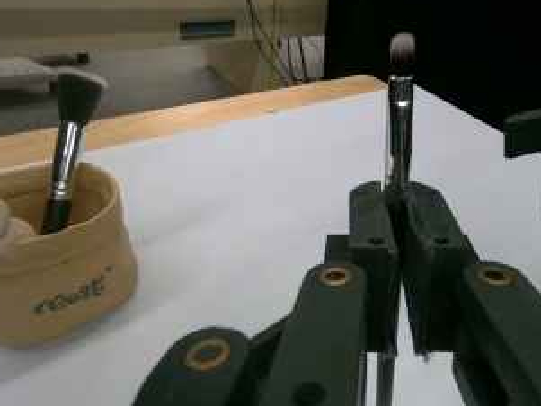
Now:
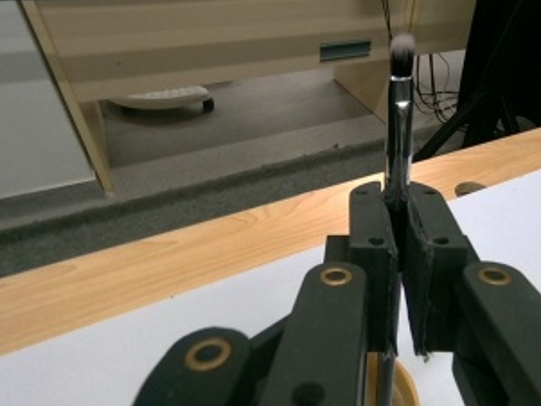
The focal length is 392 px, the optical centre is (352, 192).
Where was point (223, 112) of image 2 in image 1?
hidden
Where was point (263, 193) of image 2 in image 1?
hidden
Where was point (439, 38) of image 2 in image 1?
[305, 22]
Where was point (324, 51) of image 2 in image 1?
[184, 28]
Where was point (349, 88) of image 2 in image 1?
[222, 73]
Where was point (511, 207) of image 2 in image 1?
[306, 123]
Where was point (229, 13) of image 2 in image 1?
out of view
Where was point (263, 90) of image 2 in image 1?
[126, 74]
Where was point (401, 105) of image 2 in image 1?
moved
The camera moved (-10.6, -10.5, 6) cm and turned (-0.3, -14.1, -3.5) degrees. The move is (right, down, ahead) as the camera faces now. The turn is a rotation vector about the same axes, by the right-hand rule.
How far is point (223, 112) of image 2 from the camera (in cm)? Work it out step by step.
Same point in image 1: hidden, so can't triangulate
Depth: about 178.0 cm
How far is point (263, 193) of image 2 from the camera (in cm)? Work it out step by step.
Same point in image 1: hidden, so can't triangulate
Depth: about 136.4 cm
